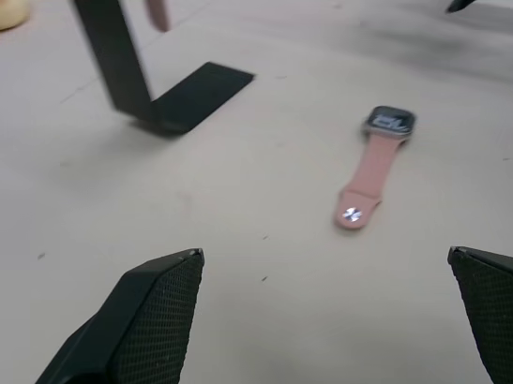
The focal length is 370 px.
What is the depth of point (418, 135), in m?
0.284
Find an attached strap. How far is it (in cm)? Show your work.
Position in the image: (368, 181)
Edge pixels: (355, 174), (382, 188)
Size in the image = √((382 - 355)² + (188 - 174)²) = 30 px
True size ≈ 2.1 cm
Distance from the camera = focal length · true size / size in the image = 370 · 2.1 / 30 = 25.9 cm
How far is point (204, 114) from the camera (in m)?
0.305
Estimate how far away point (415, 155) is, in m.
0.269
